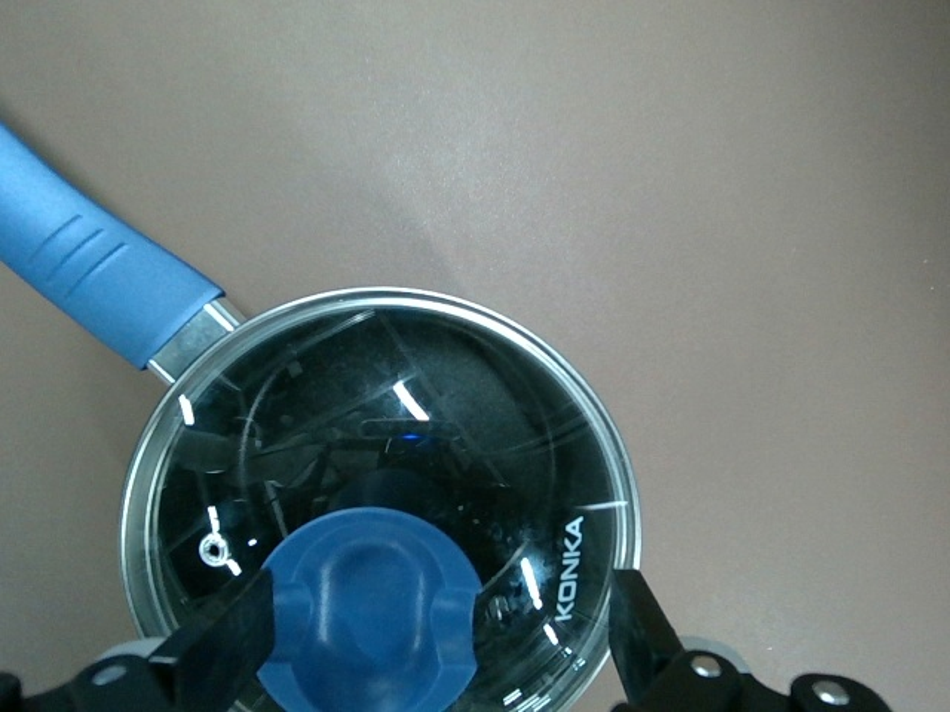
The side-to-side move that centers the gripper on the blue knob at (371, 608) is 1.8 cm left.
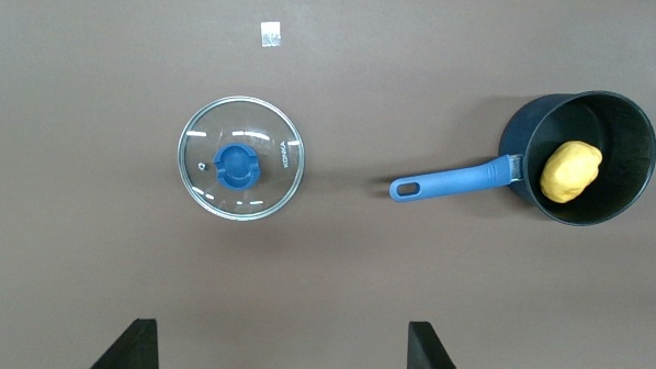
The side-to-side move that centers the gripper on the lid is 8.0 cm left.
